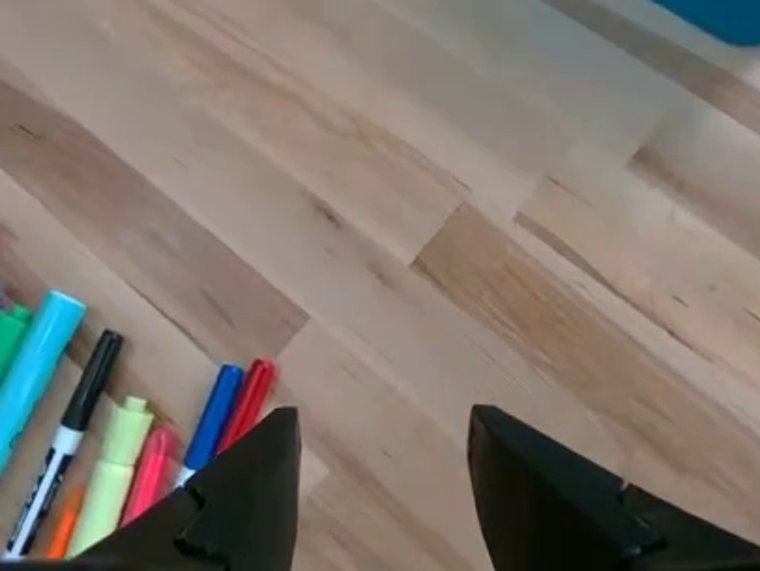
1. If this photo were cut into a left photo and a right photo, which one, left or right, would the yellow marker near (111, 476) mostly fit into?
left
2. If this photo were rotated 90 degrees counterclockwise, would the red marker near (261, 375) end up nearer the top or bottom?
bottom
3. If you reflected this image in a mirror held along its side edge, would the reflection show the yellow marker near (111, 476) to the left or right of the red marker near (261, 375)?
right
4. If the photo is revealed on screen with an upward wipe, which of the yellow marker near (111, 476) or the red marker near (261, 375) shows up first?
the yellow marker
